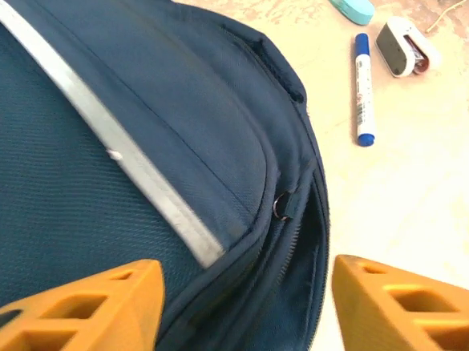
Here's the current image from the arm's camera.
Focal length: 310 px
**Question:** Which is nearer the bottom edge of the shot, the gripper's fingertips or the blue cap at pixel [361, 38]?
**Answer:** The gripper's fingertips are nearer the bottom of the shot than the blue cap at pixel [361, 38].

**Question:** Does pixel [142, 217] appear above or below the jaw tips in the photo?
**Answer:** Pixel [142, 217] appears above the jaw tips in the photo.

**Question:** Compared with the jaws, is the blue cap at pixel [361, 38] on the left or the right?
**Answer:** From what I can see, right.

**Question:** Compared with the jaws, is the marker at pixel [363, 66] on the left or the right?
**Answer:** From what I can see, right.

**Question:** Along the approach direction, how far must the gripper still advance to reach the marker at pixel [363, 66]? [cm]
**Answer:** Around 24.7cm forward.

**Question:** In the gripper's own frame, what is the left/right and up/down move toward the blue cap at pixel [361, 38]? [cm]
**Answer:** Move the gripper 12.3cm right and 4.0cm up.

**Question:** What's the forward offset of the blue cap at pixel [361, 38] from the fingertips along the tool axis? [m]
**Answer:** 0.278m along the approach axis.

